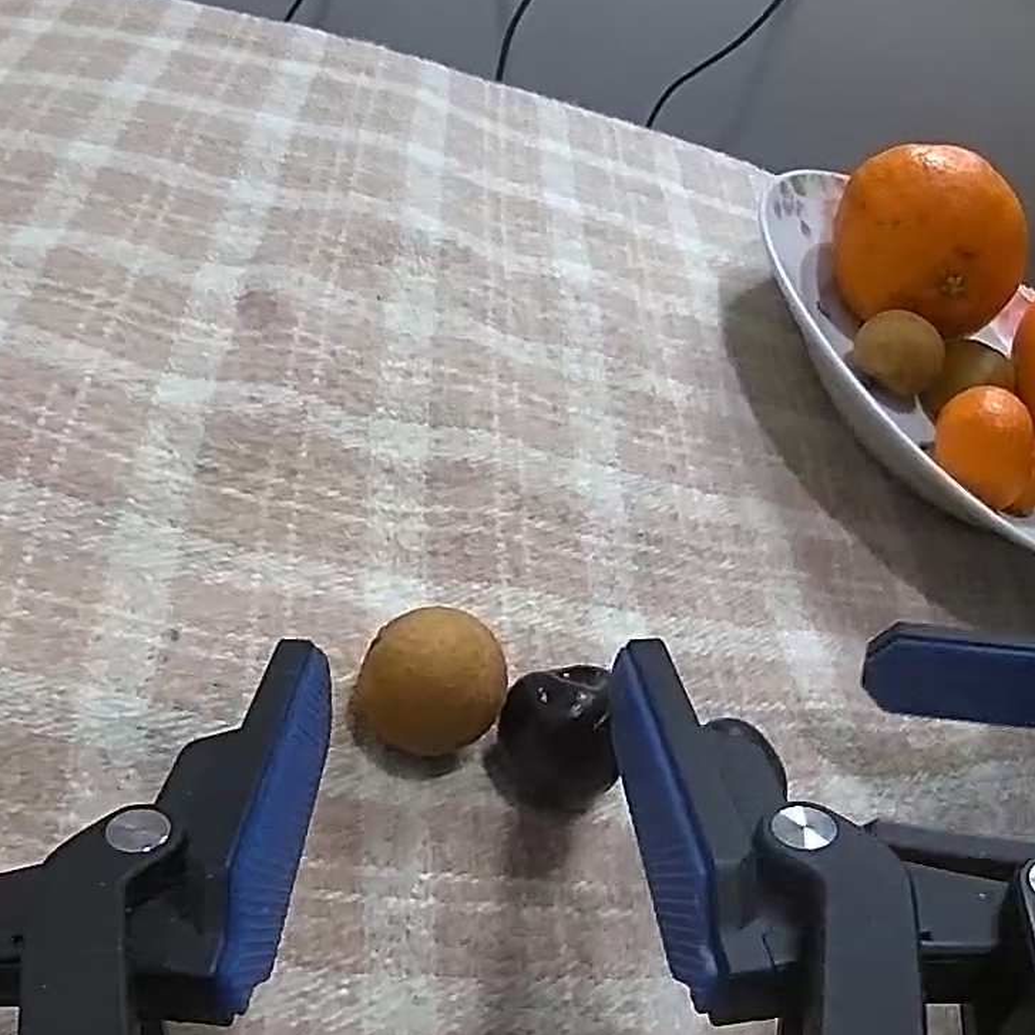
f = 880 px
Would a 2 inches slot accommodate the brown round fruit at pixel x=430, y=684 widthwise?
Yes

How far is the tan fruit at pixel x=968, y=362 located from the brown round fruit at pixel x=430, y=684? Answer in inches.
8.8 inches

Which is nearest the camera out of the brown round fruit at pixel x=430, y=684 and the tan fruit at pixel x=968, y=362?
The brown round fruit

What is the distance between the camera and the wrinkled dark fruit at pixel x=557, y=753? Answer in inches.
5.4 inches

